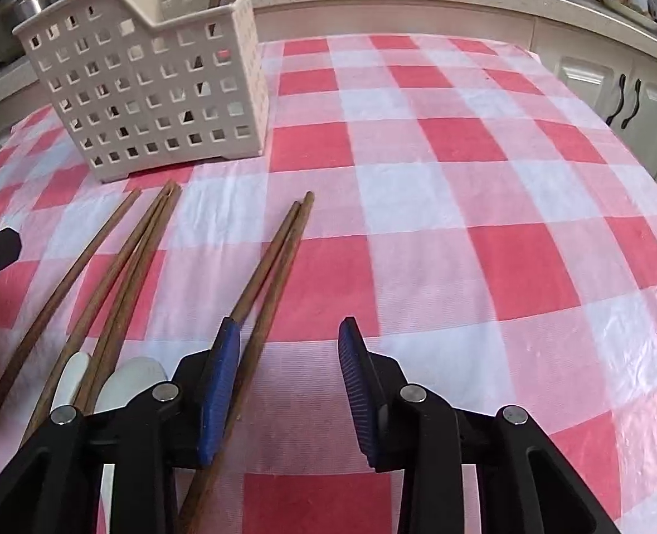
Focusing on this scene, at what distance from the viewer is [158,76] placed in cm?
16.5

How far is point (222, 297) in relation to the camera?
163mm

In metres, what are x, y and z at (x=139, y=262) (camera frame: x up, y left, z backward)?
(0.001, 0.105, -0.172)

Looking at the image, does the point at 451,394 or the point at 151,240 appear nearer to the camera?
the point at 451,394

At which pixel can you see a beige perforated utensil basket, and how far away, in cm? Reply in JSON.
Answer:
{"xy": [151, 83], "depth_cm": 16.7}

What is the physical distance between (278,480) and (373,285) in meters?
0.10

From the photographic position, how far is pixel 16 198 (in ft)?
0.77

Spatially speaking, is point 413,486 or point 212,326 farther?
point 212,326

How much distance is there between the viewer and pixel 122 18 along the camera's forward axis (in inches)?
5.06

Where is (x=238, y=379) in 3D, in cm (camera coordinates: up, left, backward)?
(-4.8, 3.7, -13.7)

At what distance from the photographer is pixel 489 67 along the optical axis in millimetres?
317

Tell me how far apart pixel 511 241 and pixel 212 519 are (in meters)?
0.20

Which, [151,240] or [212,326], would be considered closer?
[212,326]

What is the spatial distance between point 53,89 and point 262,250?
0.18 meters

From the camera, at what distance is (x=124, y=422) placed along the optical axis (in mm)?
62

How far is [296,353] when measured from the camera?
5.71 inches

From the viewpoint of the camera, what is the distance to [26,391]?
0.13 m

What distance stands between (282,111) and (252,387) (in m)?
0.22
